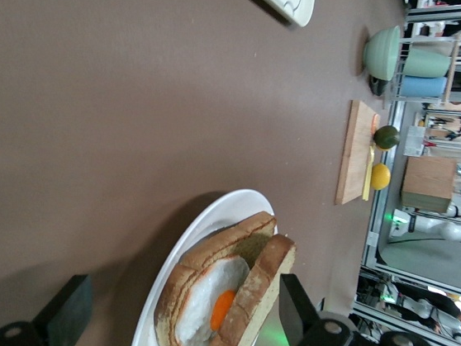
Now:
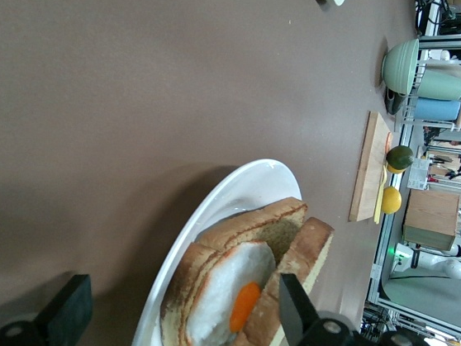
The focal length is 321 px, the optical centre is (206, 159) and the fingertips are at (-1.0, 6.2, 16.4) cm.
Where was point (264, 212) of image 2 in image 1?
[238, 229]
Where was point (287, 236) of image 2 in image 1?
[260, 246]
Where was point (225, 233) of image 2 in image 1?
[202, 254]
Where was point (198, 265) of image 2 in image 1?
[180, 285]
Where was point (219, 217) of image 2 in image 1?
[199, 238]
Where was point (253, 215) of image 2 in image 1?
[228, 233]
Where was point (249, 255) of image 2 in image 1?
[224, 269]
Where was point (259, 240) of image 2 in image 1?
[233, 255]
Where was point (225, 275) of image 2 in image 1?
[203, 289]
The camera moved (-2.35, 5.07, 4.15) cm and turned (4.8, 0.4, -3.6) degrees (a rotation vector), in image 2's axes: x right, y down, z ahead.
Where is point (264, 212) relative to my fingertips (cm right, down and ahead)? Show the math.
Match in image 1: (238, 229)
Lens distortion: small
Without the rotation = (238, 229) rotated by (-4.8, -0.4, 3.6) degrees = (231, 260)
Shift in y = 260 − 212 = 48 px
Pixels from centre = 260 − 159 = 101 px
Depth = (focal length × move down − pixels from centre × move ahead) / shift = (321 × 5.07 − 101 × 4.15) / 48 = (1627.47 − 419.15) / 48 = 1208.32 / 48 = 25.2 cm
Right of the camera = (x − centre x) × depth / focal length = (264 − 206) × 25.2 / 321 = 4.6 cm
Down from the camera = (y − centre y) × depth / focal length = (212 − 159) × 25.2 / 321 = 4.2 cm
From the fingertips = (right, down, depth) − fingertips = (4.6, 4.2, 25.2) − (-1.0, 6.2, 16.4) = (5.6, -2.0, 8.8) cm
Is that point where the fingertips would close? no
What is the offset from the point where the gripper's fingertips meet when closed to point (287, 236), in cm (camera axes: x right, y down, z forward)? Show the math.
Match in image 1: (260, 246)
Lens distortion: small
Without the rotation = (260, 246) rotated by (-4.8, -0.4, 3.6) degrees = (253, 279)
Shift in y = 279 − 236 = 43 px
Pixels from centre = 279 − 159 = 120 px
Depth = (focal length × move down − pixels from centre × move ahead) / shift = (321 × 5.07 − 120 × 4.15) / 43 = (1627.47 − 498) / 43 = 1129.47 / 43 = 26.3 cm
Right of the camera = (x − centre x) × depth / focal length = (287 − 206) × 26.3 / 321 = 6.6 cm
Down from the camera = (y − centre y) × depth / focal length = (236 − 159) × 26.3 / 321 = 6.3 cm
From the fingertips = (right, down, depth) − fingertips = (6.6, 6.3, 26.3) − (-1.0, 6.2, 16.4) = (7.6, 0.1, 9.9) cm
Is that point where the fingertips would close? no
